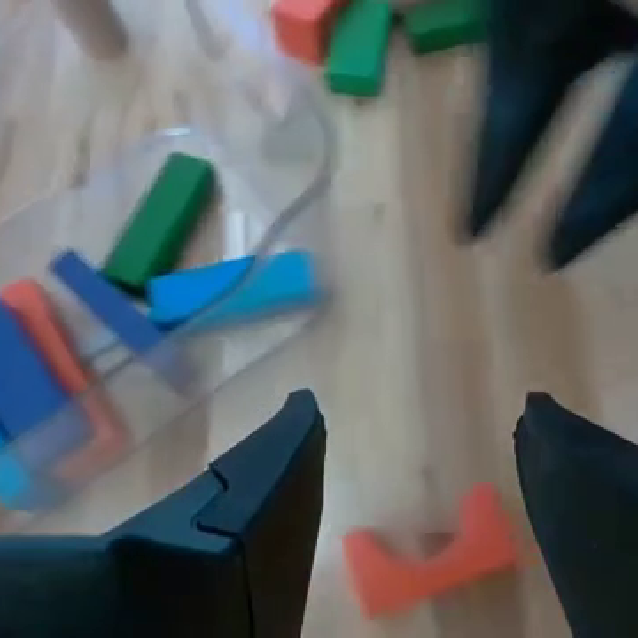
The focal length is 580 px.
If this image loads line by line from the bottom up, which of the red arch block located at <397, 582> or the green bar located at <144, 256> appears on screen first?
=> the red arch block
To slide the red arch block located at <397, 582> horizontally in the image until it touches the green bar, which way does the red arch block located at <397, 582> move, left or right?
=> left
If tape were laid horizontally from the left edge of the picture, which would it reach only using more tape, the red arch block located at <397, 582> or the green bar?
=> the red arch block
A scanner reads this picture one horizontal line at a time, beginning with the bottom line. Which of the red arch block located at <397, 582> or the green bar does it reach first?
=> the red arch block
